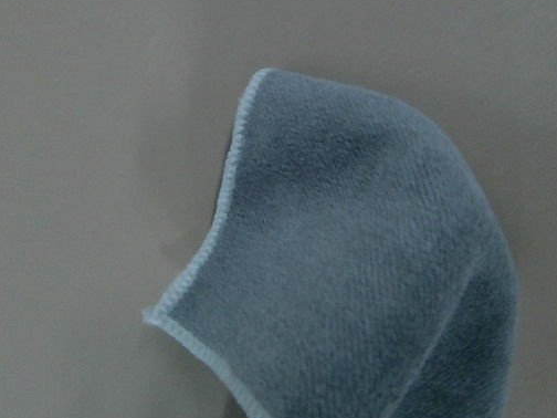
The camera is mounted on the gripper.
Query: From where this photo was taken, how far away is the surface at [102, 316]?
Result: It's 0.227 m away.
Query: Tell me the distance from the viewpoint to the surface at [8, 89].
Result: Approximately 0.218 m.
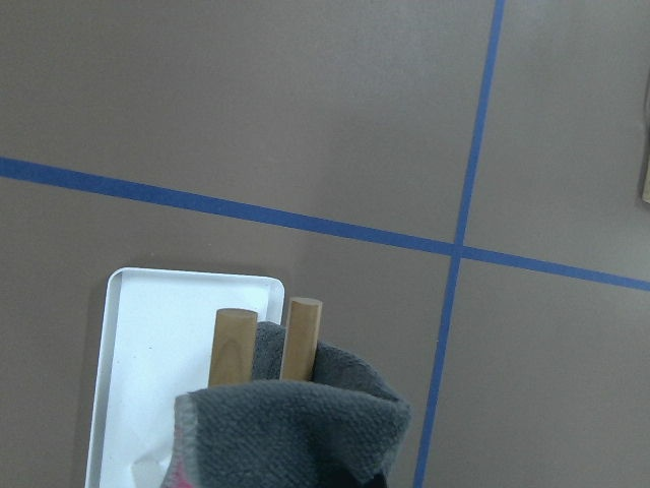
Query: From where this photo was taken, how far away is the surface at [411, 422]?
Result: It's 0.376 m away.
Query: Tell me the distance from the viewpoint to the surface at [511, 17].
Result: Approximately 0.390 m.
